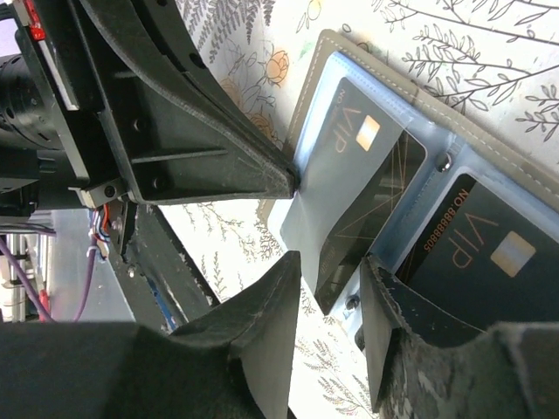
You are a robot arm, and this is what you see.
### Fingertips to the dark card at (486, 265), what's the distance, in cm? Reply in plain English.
The distance from the fingertips to the dark card at (486, 265) is 5.9 cm.

